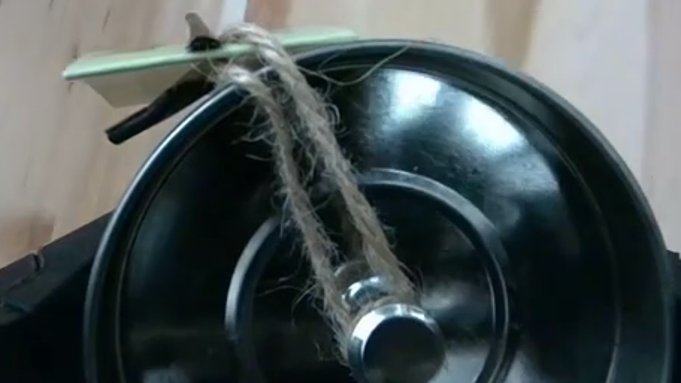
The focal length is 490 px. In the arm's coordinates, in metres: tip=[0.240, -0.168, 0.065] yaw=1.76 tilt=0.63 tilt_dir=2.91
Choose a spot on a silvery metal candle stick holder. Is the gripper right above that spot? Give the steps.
Silvery metal candle stick holder: pixel (442, 259)
Spot straight below the gripper: (340, 225)
Error right in the picture ≈ 0.002 m
Error up in the picture ≈ -0.006 m
Picture right, in the arm's axes = (cos(yaw), sin(yaw)) = (cos(1.76), sin(1.76)) = (-0.188, 0.982)
Picture up, in the arm's axes = (-sin(yaw), cos(yaw)) = (-0.982, -0.188)
Move = error right · picture right + error up · picture up = 0.002 · (-0.188, 0.982) + (-0.006) · (-0.982, -0.188) = (0.006, 0.003) m
Target = tip + move = (0.240, -0.168) + (0.006, 0.003) = (0.246, -0.165) m
Distance to move = √(0.006² + 0.003²) = 0.007 m
Lined up (within 0.02 m)? 0.007 < 0.02, so yes
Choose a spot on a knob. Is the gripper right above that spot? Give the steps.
Knob: pixel (392, 346)
Spot straight below the gripper: (340, 225)
Error right in the picture ≈ -0.010 m (measured in the arm's xy plane; from this camera angle, the point appears right of the landing spot)
Error up in the picture ≈ -0.017 m
Picture right, in the arm's axes = (cos(yaw), sin(yaw)) = (cos(1.76), sin(1.76)) = (-0.188, 0.982)
Picture up, in the arm's axes = (-sin(yaw), cos(yaw)) = (-0.982, -0.188)
Move = error right · picture right + error up · picture up = -0.010 · (-0.188, 0.982) + (-0.017) · (-0.982, -0.188) = (0.019, -0.007) m
Target = tip + move = (0.240, -0.168) + (0.019, -0.007) = (0.259, -0.175) m
Distance to move = √(0.019² + (-0.007)²) = 0.02025 m
Lined up (within 0.02 m)? 0.02025 ≥ 0.02, so no
